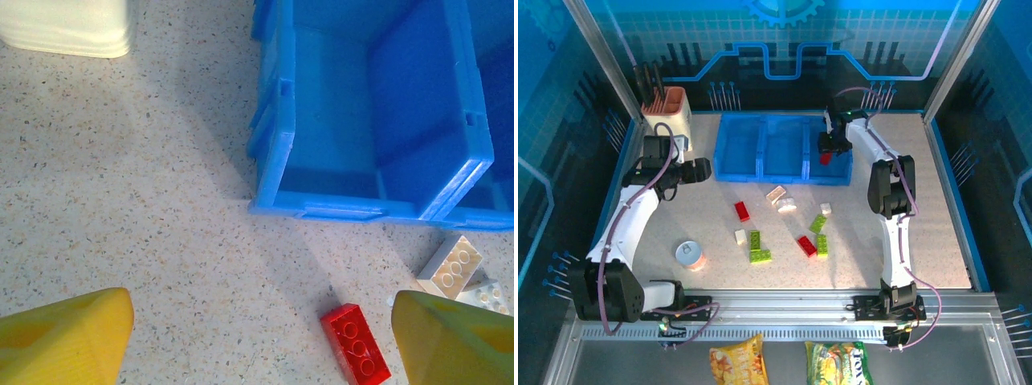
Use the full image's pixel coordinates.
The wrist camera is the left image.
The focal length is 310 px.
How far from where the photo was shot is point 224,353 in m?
0.254

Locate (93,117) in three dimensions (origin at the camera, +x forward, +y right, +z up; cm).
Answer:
(27.6, -14.5, 6.6)

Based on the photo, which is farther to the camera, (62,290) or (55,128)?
(55,128)

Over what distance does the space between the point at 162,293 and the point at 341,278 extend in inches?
6.33

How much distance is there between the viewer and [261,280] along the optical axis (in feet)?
0.904

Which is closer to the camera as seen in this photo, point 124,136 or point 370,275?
point 124,136

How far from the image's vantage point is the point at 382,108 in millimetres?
329

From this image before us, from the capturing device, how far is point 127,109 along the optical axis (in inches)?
11.22

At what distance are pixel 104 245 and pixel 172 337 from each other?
0.093 meters

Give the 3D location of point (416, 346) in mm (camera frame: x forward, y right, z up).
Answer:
(80, 41, -40)

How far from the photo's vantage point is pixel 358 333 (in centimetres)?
26.2

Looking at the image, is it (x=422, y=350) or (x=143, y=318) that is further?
(x=143, y=318)

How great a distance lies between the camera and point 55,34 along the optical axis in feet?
0.848

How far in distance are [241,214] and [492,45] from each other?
1.163 ft

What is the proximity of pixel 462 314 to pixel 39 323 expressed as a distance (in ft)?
0.318

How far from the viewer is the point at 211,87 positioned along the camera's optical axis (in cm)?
31.0

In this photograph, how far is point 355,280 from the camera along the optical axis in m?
0.296
